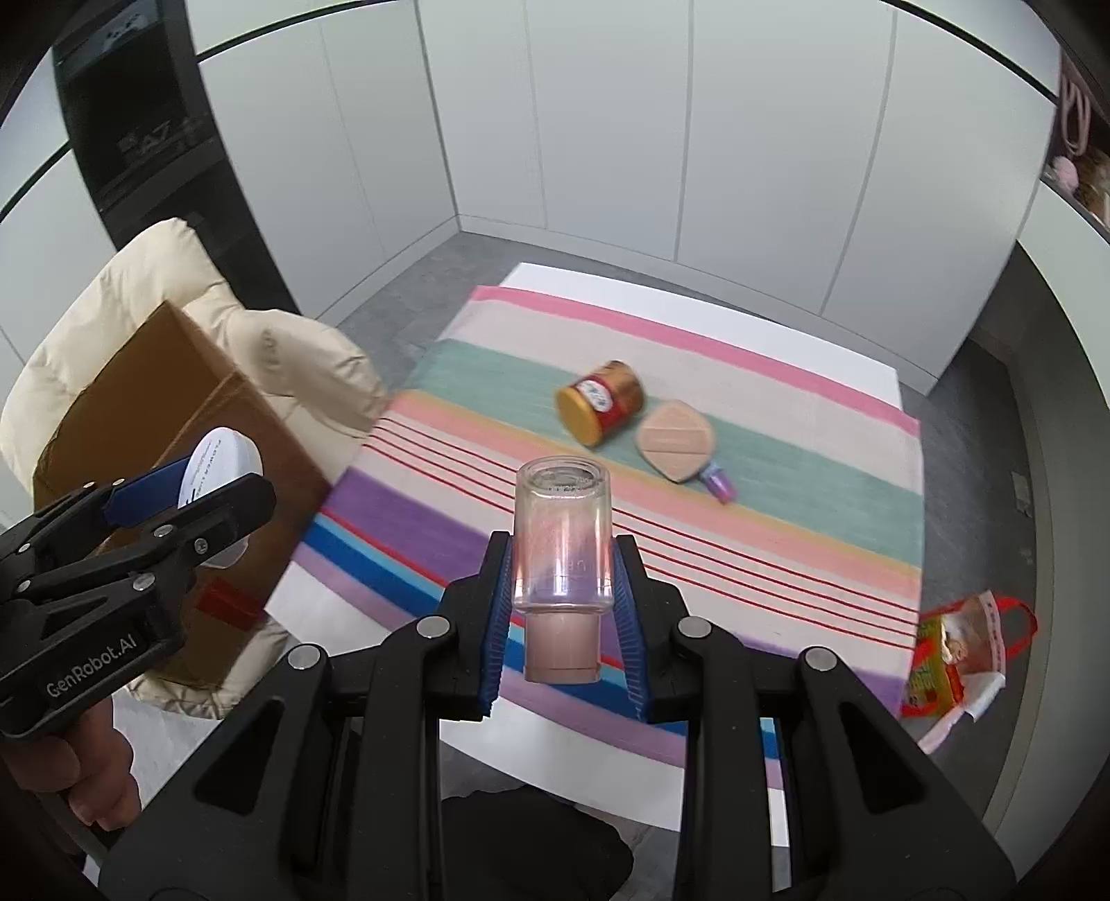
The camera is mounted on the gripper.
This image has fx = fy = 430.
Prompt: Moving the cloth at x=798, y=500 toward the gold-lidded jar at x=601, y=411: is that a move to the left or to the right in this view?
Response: Left

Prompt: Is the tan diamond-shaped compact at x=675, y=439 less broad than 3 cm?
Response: No

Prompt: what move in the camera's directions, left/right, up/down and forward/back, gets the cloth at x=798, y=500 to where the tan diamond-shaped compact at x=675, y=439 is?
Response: 12.1 cm left; 5.6 cm up; 0.6 cm forward

